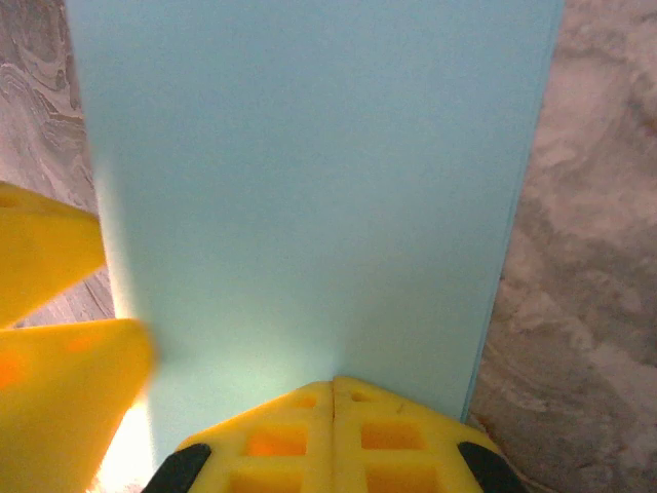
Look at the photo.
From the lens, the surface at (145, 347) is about 8.9 cm away.
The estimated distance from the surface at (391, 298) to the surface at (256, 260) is 3.6 cm.
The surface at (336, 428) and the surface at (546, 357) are 3.6 cm apart.
